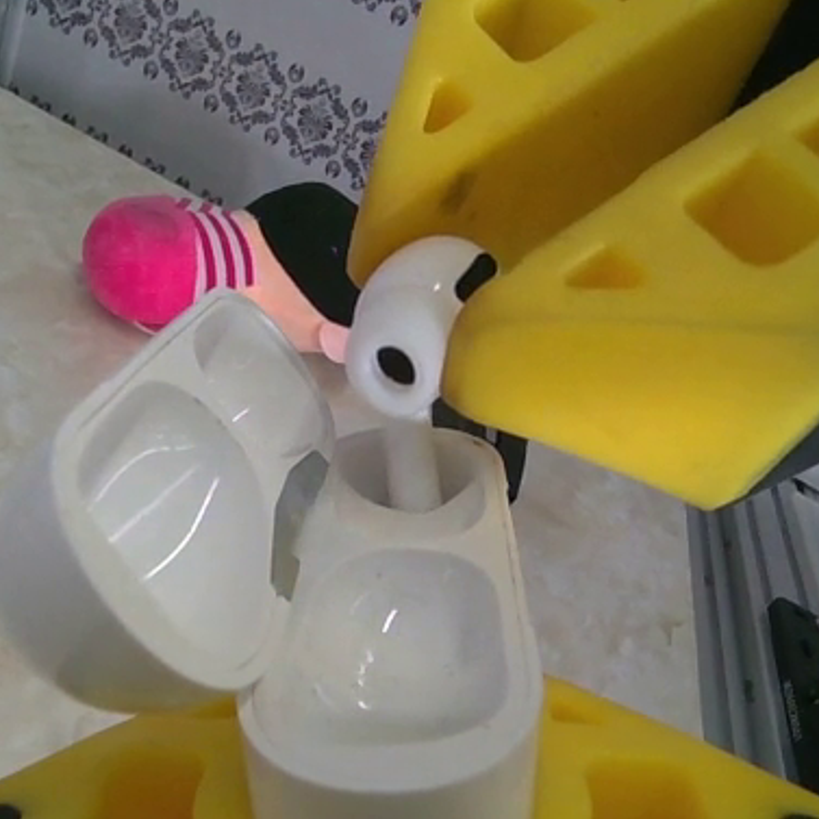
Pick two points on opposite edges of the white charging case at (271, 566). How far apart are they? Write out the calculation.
Physical size: about 4.3 cm
Edges: (85, 401), (531, 798)
Size in pixels = sqrt((531 - 85)^2 + (798 - 401)^2) = 597 px
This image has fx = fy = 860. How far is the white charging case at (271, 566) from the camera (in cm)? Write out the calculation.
Depth = focal length * physical size / size in pixels = 860 * 4.3 / 597 = 6.2 cm
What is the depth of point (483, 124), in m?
0.087
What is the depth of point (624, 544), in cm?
52.3
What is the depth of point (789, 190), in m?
0.077
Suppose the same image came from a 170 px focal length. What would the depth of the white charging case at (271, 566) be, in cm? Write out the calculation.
Depth = focal length * physical size / size in pixels = 170 * 4.3 / 597 = 1.2 cm
